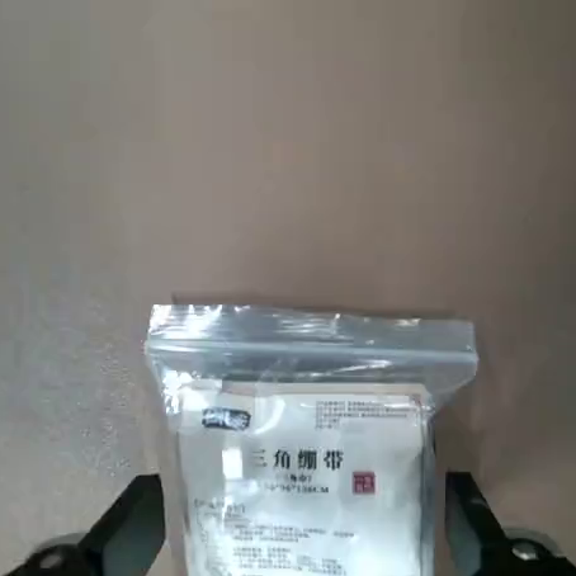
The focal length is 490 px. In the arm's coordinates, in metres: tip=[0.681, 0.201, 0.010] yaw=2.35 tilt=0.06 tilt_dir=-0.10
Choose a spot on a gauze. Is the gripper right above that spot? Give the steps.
Gauze: at (310, 471)
Going straight down, the gripper lands at: (308, 478)
Gap right in the picture ≈ 0.003 m
Gap up in the picture ≈ 0.012 m
Picture right, in the arm's axes = (cos(yaw), sin(yaw)) = (cos(2.35), sin(2.35)) = (-0.703, 0.711)
Picture up, in the arm's axes = (-sin(yaw), cos(yaw)) = (-0.711, -0.703)
Move = gap right * picture right + gap up * picture up = 0.003 * (-0.703, 0.711) + 0.012 * (-0.711, -0.703) = (-0.011, -0.006) m
New position = tip + move = (0.681, 0.201) + (-0.011, -0.006) = (0.670, 0.195) m
Distance to move = sqrt((-0.011)^2 + (-0.006)^2) = 0.013 m
Lined up (within 0.02 m)? 0.013 < 0.02, so yes
